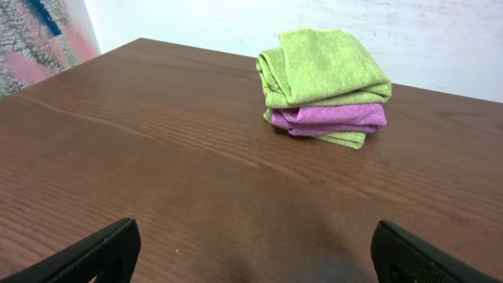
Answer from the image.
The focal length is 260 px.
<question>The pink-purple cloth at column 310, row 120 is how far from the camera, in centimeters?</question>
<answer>32.1 centimeters</answer>
